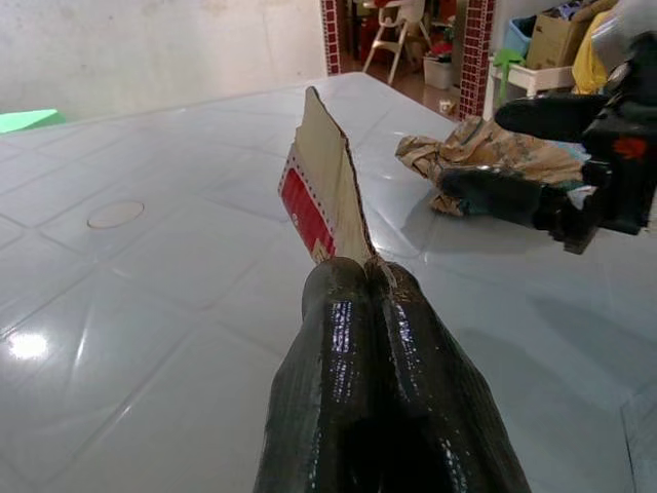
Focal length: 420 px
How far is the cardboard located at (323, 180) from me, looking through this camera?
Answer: 15.7 centimetres.
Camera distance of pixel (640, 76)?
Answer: 17.6 centimetres.
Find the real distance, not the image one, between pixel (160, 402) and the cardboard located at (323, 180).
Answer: 13.1 centimetres.
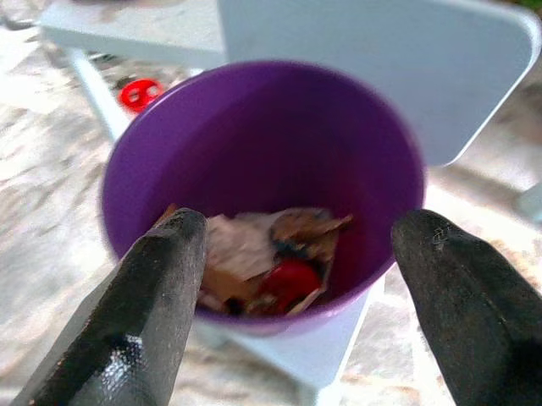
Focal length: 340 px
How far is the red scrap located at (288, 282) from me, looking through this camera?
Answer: 44.0 centimetres.
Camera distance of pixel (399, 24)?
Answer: 37.6 centimetres.
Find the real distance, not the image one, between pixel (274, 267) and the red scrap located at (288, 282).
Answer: 3.0 centimetres.
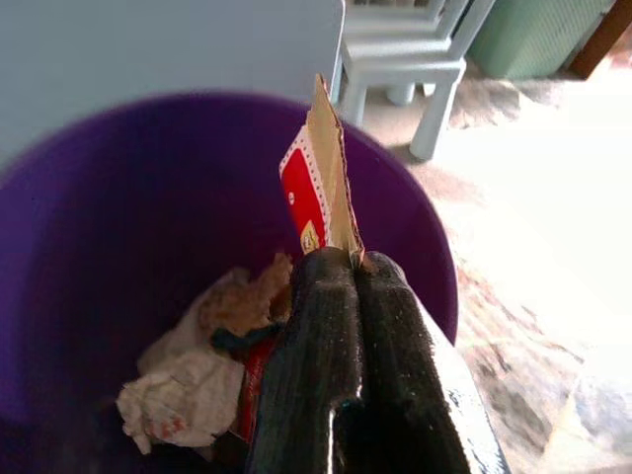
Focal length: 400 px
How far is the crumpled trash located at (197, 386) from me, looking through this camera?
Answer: 38.3 centimetres.
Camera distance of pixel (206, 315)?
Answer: 42.7 centimetres.
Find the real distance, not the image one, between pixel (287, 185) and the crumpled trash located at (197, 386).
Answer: 29.2 centimetres.
